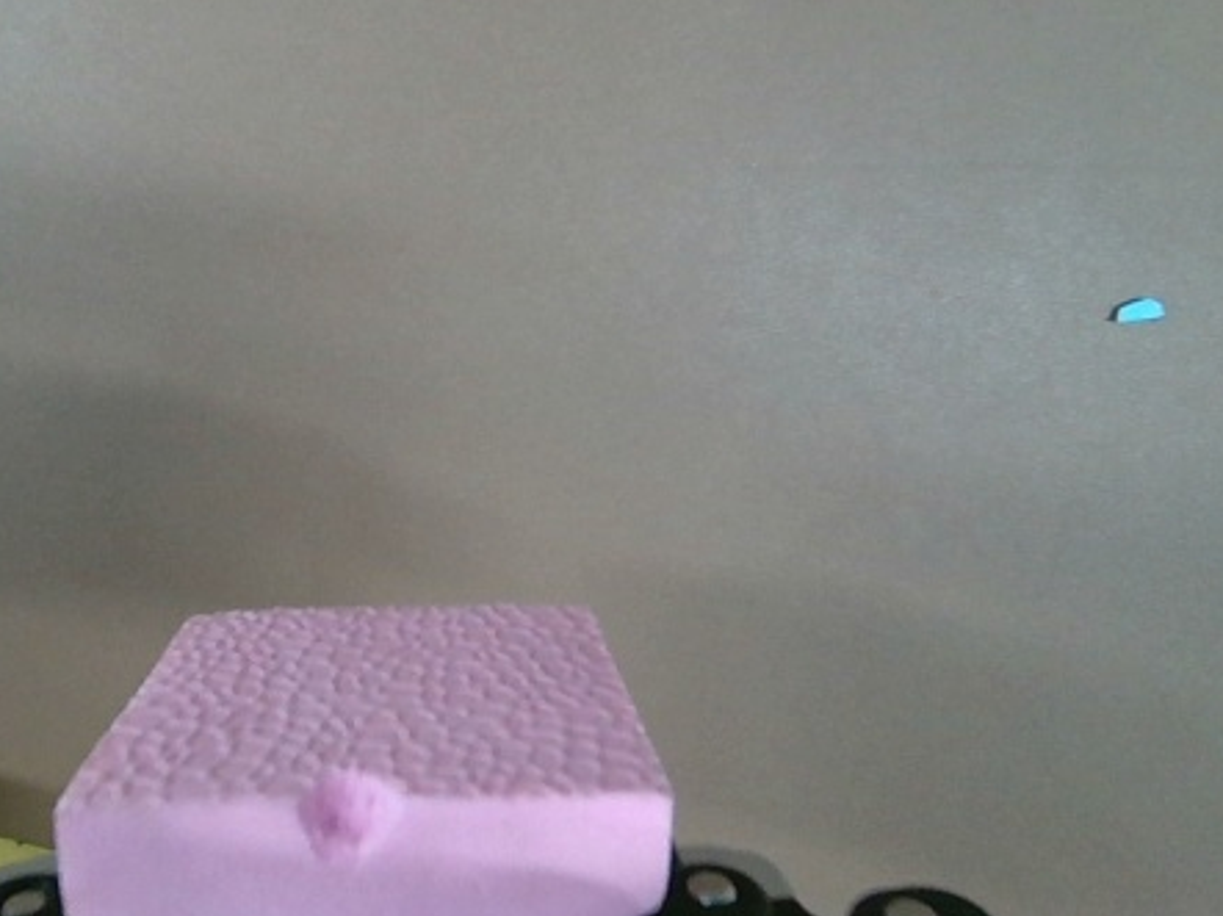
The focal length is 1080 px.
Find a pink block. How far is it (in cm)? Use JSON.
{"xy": [421, 798], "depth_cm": 10.5}
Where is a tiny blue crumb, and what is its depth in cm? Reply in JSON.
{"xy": [1135, 314], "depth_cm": 31.2}
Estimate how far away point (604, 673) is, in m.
0.14
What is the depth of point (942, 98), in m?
0.31
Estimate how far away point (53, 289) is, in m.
0.32
